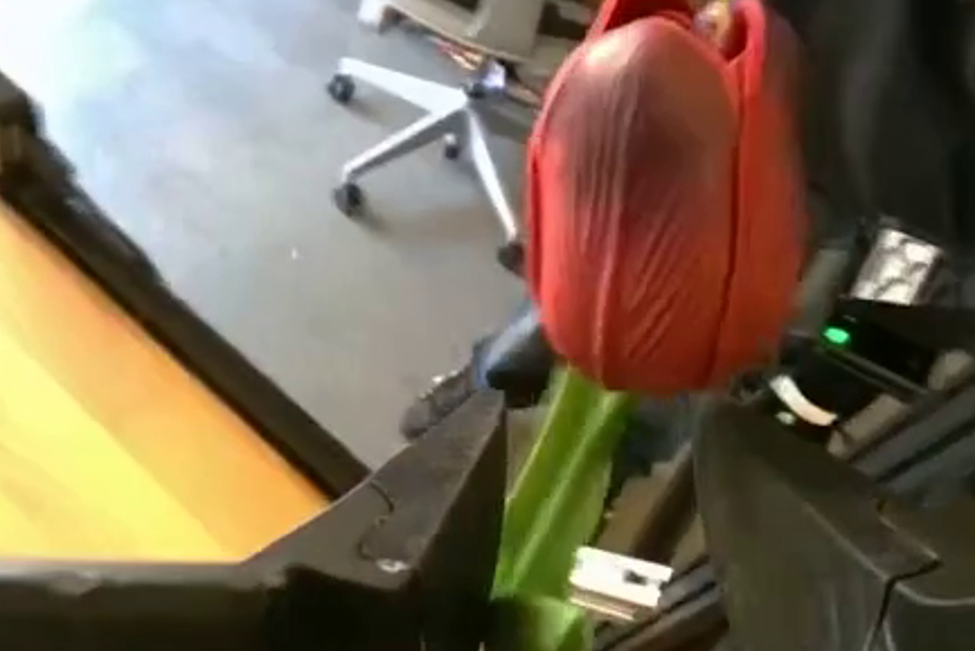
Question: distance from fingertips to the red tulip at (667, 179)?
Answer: It measures 1.6 in.

